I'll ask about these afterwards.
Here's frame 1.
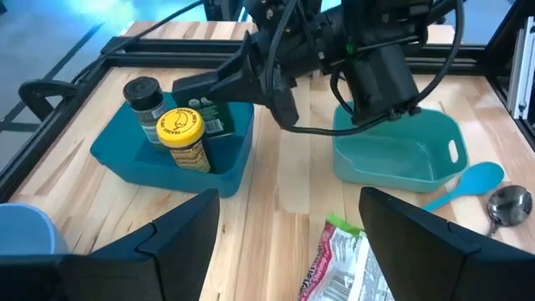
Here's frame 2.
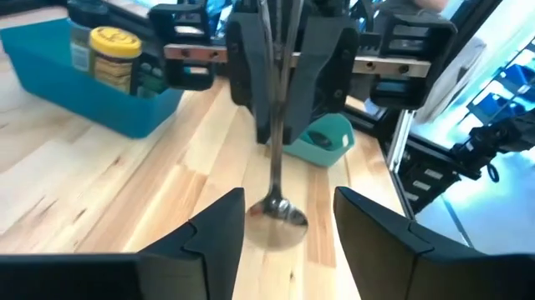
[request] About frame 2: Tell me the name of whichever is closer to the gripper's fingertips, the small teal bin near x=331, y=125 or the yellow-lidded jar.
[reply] yellow-lidded jar
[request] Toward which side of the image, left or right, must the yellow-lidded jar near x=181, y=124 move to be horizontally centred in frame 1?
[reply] right
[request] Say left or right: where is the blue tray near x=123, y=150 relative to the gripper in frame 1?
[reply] left
